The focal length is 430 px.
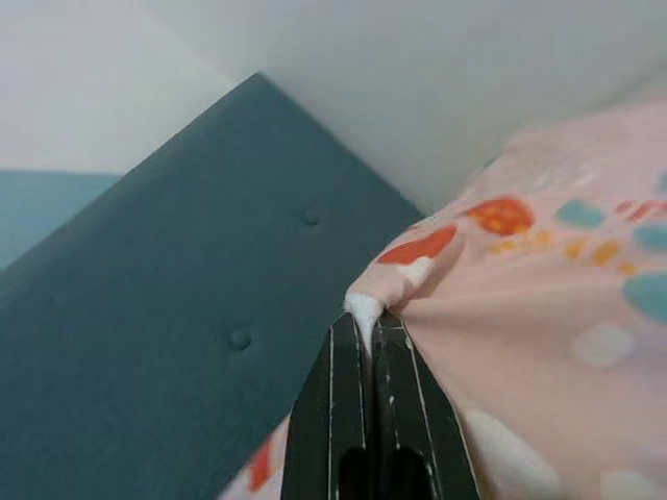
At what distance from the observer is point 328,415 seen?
0.243 feet

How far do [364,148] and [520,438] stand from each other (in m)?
0.824

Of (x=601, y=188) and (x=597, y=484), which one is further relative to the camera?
(x=601, y=188)

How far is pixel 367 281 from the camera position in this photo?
0.368ft

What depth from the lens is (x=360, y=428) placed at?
72 millimetres

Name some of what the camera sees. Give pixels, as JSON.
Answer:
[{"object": "teal padded headboard", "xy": [157, 313]}]

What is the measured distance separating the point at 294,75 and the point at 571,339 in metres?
0.838

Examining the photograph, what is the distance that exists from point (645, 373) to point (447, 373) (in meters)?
0.042

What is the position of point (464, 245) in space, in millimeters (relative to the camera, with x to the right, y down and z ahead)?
(42, -1, 138)

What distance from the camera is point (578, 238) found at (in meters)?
0.134

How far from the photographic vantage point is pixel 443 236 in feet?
0.430

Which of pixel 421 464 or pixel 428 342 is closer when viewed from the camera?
pixel 421 464

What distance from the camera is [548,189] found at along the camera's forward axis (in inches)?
6.63

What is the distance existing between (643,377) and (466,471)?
5.3 centimetres

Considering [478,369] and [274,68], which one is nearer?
[478,369]

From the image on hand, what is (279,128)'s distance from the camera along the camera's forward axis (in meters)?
0.848

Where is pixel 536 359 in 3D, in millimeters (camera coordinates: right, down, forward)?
(48, 27, 102)

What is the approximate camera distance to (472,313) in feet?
0.360
